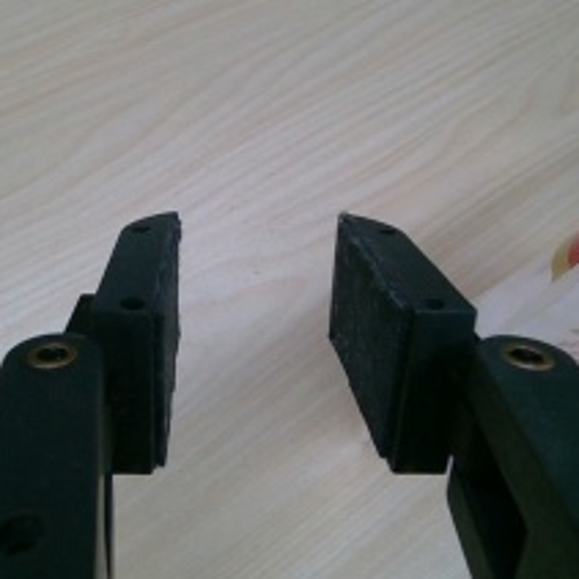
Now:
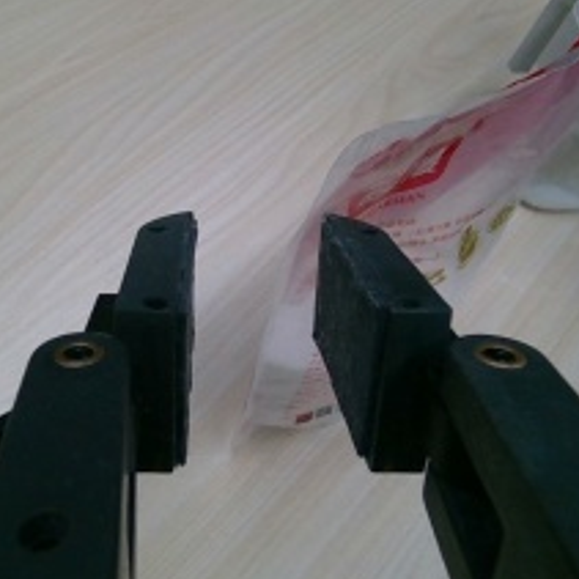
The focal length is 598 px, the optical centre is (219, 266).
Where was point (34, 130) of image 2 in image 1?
[176, 58]
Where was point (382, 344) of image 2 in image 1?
on the gripper
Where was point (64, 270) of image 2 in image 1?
[195, 212]
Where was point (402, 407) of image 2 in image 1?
on the gripper
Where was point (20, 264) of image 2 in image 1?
[148, 198]
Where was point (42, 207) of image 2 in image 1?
[177, 141]
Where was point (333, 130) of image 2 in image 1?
[505, 109]
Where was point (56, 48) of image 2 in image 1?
out of view
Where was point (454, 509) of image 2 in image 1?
on the gripper
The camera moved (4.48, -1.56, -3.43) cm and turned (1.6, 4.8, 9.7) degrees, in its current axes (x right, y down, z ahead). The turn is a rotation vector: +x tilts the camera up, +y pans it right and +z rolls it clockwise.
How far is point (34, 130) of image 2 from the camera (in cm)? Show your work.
Match in image 1: (176, 58)
Lens distortion: small
Corrected for the turn = (176, 58) rotated by (-1.6, -4.8, -9.7) degrees = (93, 89)
Disparity in x = 93 − 34 = 59 px
Pixels from centre = 93 − 219 = -126 px
Depth = (focal length × move right − pixels from centre × move ahead) / disparity = (598 × 4.48 − (-126) × (-3.43)) / 59 = (2679.04 − 432.18) / 59 = 2246.86 / 59 = 38.1 cm
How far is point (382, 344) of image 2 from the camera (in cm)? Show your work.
Match in image 1: it moves with the camera, so can't triangulate
Depth by eye ≈ 8.0 cm
